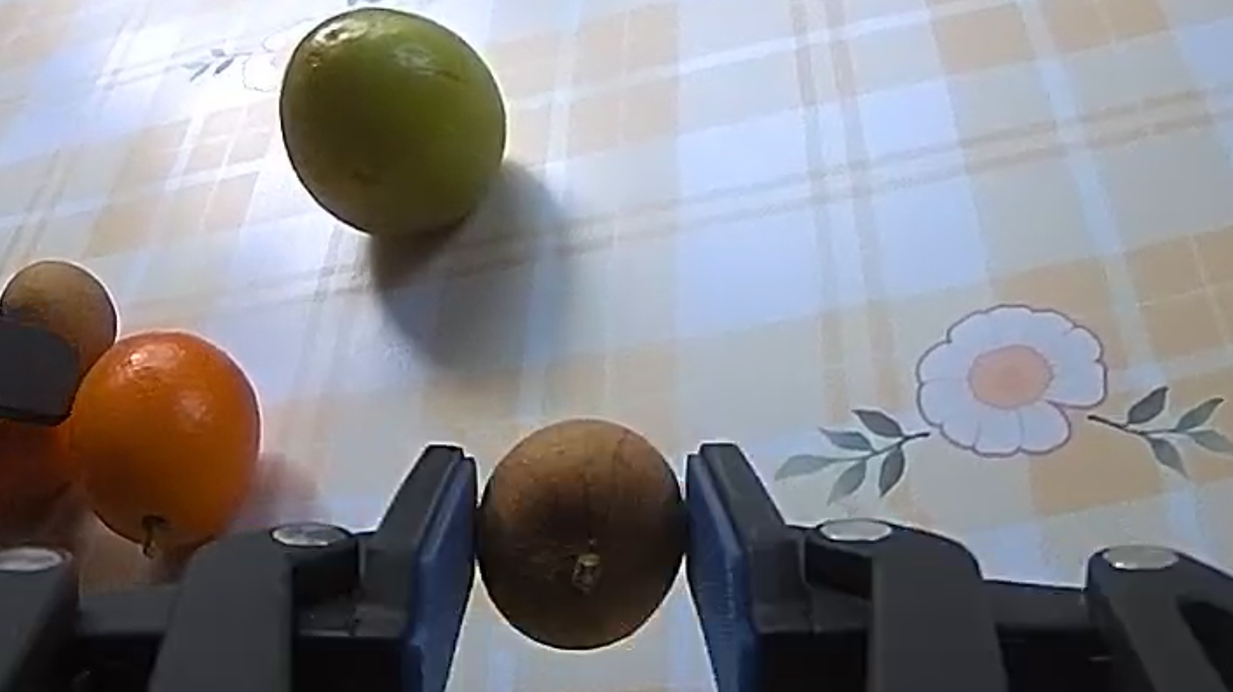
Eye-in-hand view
Query: Toward the brown kiwi at (583,511): must the green fruit at (389,110) shift left or right in the frame?
Result: Right
Query: Would you say the green fruit at (389,110) is farther from the viewer than the brown kiwi at (583,511), or closer to the viewer?
Result: Farther
Query: Is the width of the green fruit at (389,110) smaller than 0.07 m?
Result: Yes
Query: Image-space vertical direction needed to move the green fruit at (389,110) onto the brown kiwi at (583,511): up or down?
Result: Down
